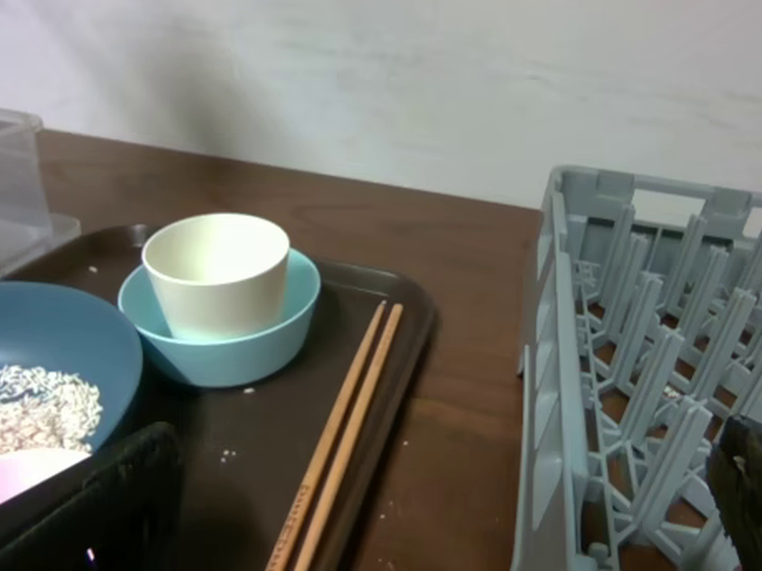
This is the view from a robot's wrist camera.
direct distance the black tray seen at (x=264, y=424)–the white cup seen at (x=216, y=256): 11 centimeters
direct distance the rice seen at (x=24, y=407)–the light-blue bowl seen at (x=234, y=362): 11 centimeters
the white cup range from camera: 33 centimeters
width (the white cup): 7 centimeters
camera-to-light-blue bowl seen at (x=234, y=362) distance: 31 centimeters
the rice depth: 29 centimeters
